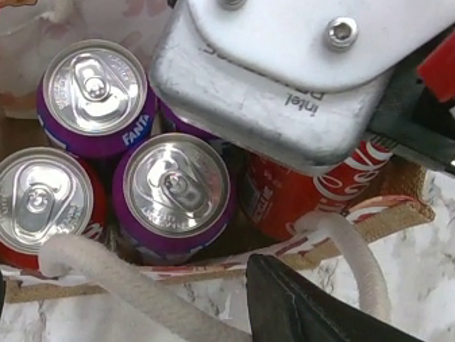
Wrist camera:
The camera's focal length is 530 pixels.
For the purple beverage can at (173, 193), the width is 6 cm.
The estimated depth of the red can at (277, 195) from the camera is 26 cm.
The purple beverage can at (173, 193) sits 26 cm from the camera.
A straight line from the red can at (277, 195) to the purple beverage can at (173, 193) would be 5 cm long.
